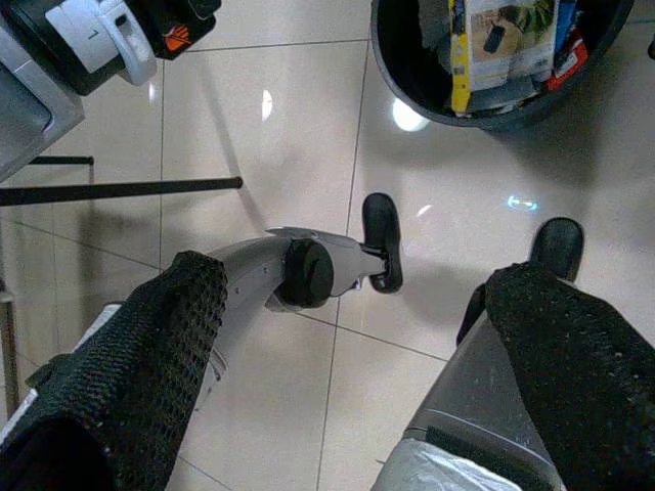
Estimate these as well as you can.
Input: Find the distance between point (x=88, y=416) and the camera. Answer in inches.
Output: 2.2 inches
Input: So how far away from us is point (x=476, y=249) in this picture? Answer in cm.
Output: 67.6 centimetres
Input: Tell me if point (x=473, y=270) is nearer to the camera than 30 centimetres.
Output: nope
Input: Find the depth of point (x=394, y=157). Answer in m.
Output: 0.731 metres
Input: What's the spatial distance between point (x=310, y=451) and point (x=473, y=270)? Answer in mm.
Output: 535 millimetres
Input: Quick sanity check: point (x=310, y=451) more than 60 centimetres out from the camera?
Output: yep
